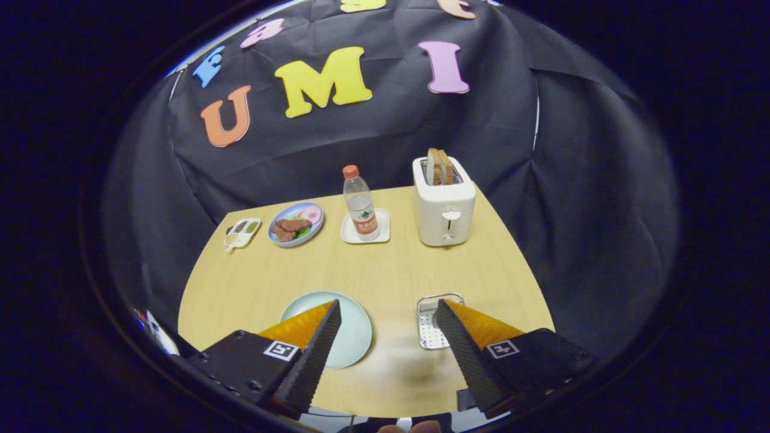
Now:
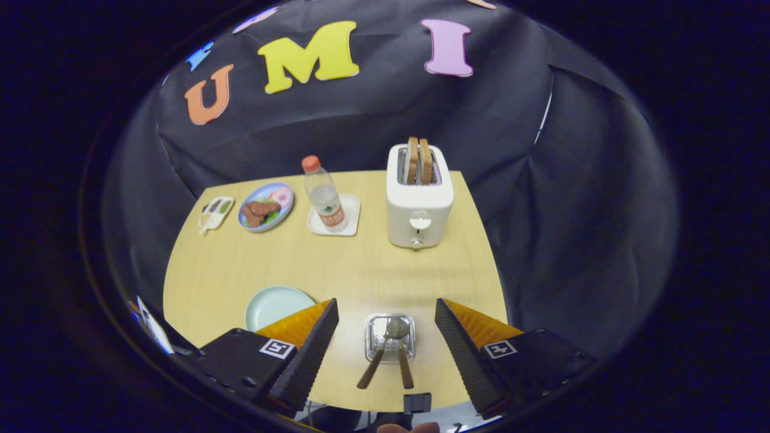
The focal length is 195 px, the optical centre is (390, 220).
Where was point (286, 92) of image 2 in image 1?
[306, 117]
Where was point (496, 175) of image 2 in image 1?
[506, 182]
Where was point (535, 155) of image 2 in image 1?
[536, 158]
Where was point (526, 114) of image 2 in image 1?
[521, 120]
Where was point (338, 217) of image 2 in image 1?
[372, 224]
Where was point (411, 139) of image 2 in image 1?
[431, 150]
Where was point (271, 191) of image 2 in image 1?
[300, 210]
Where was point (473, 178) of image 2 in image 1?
[487, 187]
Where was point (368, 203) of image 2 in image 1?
[396, 215]
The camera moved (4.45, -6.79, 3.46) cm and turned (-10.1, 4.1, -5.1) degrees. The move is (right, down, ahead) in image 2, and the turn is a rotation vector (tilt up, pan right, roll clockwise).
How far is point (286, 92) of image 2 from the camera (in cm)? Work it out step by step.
Same point in image 1: (306, 117)
Lens distortion: too large to triangulate
Estimated depth ≈ 43.9 cm
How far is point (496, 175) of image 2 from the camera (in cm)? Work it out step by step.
Same point in image 1: (506, 182)
Lens distortion: too large to triangulate
Estimated depth ≈ 71.4 cm
